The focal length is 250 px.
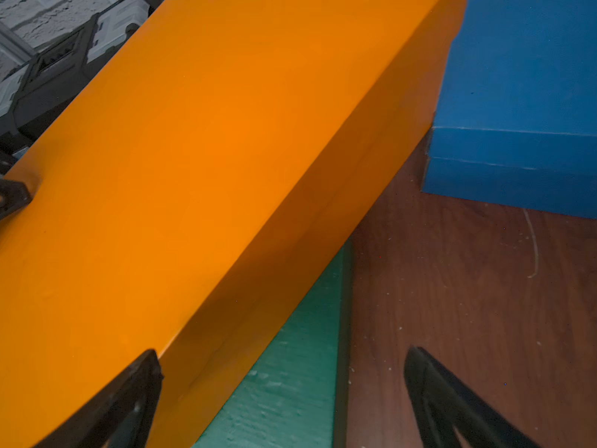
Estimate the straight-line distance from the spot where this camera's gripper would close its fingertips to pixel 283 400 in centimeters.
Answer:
11.7

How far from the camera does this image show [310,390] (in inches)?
7.29

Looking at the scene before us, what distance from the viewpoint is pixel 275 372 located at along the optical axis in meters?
0.196

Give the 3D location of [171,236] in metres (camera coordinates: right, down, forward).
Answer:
(-0.065, 0.006, 0.125)

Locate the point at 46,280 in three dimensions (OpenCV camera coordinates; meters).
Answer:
(-0.153, 0.032, 0.146)

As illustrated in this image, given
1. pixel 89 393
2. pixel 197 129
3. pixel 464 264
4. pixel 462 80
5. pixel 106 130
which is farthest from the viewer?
pixel 464 264

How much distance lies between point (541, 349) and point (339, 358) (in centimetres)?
20.5

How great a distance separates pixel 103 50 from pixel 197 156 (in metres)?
0.437

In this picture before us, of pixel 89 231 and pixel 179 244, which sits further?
pixel 89 231

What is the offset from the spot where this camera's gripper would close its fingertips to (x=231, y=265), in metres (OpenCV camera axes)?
(-0.026, -0.033, 0.014)

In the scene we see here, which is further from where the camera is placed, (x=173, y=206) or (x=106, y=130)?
(x=106, y=130)

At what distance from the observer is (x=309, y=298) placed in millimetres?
209

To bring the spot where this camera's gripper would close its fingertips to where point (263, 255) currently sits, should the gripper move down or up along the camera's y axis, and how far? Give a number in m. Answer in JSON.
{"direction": "up", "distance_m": 0.035}

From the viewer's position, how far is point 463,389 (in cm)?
7.9

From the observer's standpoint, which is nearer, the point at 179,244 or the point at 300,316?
the point at 179,244

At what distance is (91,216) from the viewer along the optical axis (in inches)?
5.99

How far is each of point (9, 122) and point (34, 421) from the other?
0.572 meters

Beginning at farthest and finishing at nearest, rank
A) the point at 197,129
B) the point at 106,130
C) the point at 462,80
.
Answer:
the point at 462,80 → the point at 106,130 → the point at 197,129

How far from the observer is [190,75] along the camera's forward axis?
16.6 centimetres

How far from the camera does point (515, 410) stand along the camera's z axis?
239 mm

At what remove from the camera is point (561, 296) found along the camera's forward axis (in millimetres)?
261

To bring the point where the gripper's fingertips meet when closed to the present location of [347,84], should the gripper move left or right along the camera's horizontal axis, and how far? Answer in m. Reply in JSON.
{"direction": "right", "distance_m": 0.026}

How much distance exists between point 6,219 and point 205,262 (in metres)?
0.195

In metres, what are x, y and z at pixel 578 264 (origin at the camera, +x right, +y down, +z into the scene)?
(0.283, 0.038, 0.267)

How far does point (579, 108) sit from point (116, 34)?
1.968 ft

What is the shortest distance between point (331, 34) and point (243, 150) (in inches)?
2.82

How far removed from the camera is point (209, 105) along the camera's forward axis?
14.7 cm
